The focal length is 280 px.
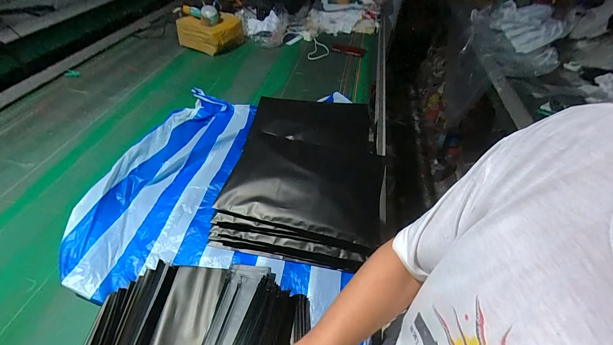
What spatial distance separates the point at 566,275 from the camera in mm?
185

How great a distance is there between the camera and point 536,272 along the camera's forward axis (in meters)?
0.20

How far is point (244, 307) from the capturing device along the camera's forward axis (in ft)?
1.67

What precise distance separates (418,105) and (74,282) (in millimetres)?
2639

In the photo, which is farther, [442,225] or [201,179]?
[201,179]

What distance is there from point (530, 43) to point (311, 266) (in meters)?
1.49

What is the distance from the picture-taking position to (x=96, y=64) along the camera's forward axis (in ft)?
3.61

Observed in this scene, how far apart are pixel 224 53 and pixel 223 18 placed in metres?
0.14

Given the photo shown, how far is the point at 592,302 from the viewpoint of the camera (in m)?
0.17

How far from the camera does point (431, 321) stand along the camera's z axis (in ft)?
1.05

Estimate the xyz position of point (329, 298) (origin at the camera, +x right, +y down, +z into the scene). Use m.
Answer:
(0.047, 0.252, 0.567)

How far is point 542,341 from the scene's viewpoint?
18.8 centimetres

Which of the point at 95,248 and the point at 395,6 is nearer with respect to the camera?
the point at 95,248

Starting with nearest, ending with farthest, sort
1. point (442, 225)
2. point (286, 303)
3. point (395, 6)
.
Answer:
1. point (442, 225)
2. point (286, 303)
3. point (395, 6)

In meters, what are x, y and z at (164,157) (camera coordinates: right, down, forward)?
(-0.389, -0.041, 0.776)

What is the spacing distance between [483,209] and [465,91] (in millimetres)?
1284

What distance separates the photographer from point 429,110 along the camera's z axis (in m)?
2.52

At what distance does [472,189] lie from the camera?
0.31 m

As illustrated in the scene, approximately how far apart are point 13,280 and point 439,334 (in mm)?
769

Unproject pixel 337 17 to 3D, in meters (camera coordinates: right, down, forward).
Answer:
(0.164, -0.814, 1.477)

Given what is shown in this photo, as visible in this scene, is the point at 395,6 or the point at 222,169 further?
the point at 395,6

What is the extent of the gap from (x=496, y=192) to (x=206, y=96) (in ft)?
2.99

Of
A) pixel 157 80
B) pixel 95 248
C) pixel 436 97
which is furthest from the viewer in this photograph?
pixel 436 97
